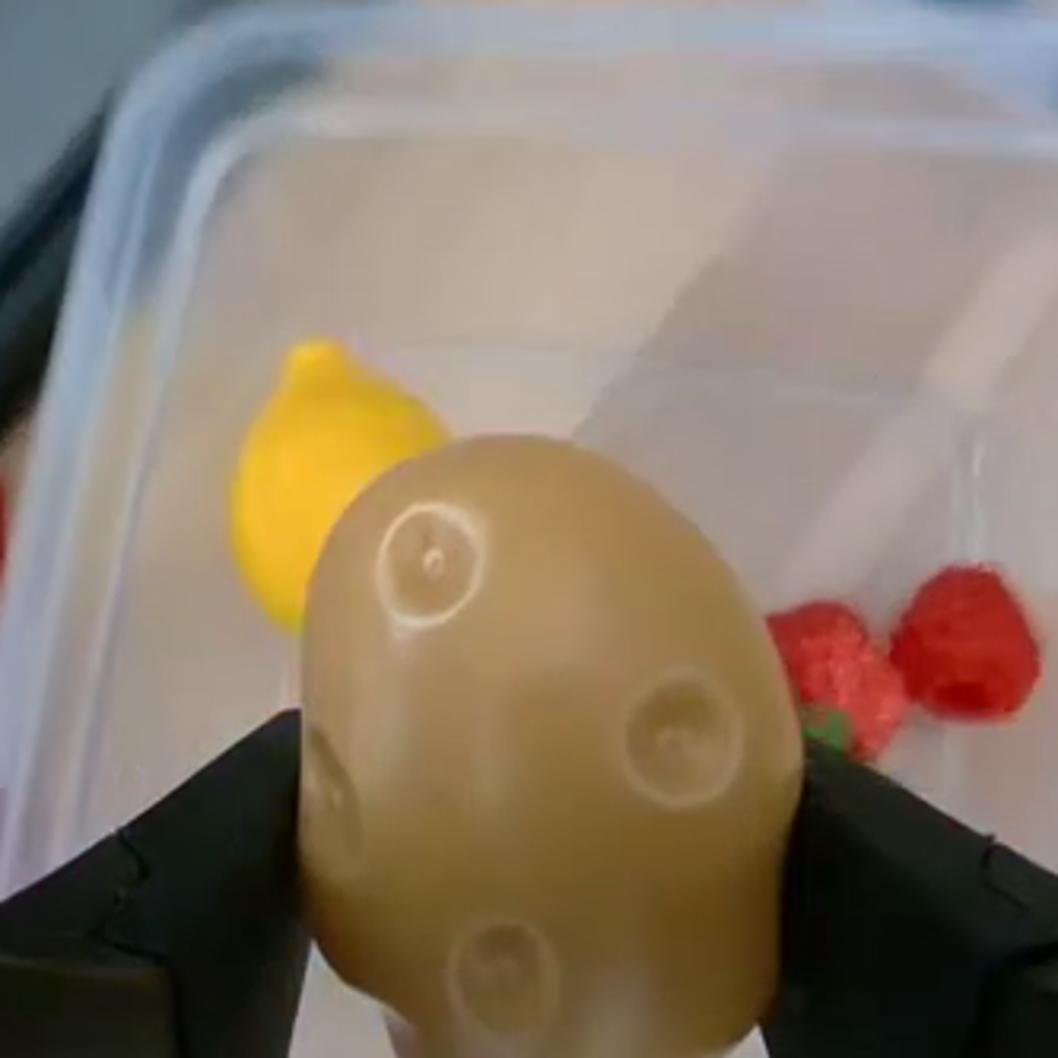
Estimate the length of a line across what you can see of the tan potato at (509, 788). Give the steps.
Physical size ≈ 4.0 cm
Edges: (303, 785), (799, 794)
Size in pixels = sqrt((799 - 303)^2 + (794 - 785)^2) = 496 px
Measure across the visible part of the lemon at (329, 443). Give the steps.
Physical size ≈ 4.0 cm
Edges: (237, 564), (382, 375)
Size in pixels = sqrt((382 - 237)^2 + (564 - 375)^2) = 238 px
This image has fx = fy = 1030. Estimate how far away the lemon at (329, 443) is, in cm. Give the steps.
Distance = focal length * physical size / size in pixels = 1030 * 4.0 / 238 = 17.3 cm
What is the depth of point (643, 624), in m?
0.077
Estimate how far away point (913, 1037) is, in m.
0.067
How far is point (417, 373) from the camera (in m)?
0.210
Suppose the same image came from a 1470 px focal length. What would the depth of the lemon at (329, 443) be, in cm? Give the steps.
Distance = focal length * physical size / size in pixels = 1470 * 4.0 / 238 = 24.7 cm
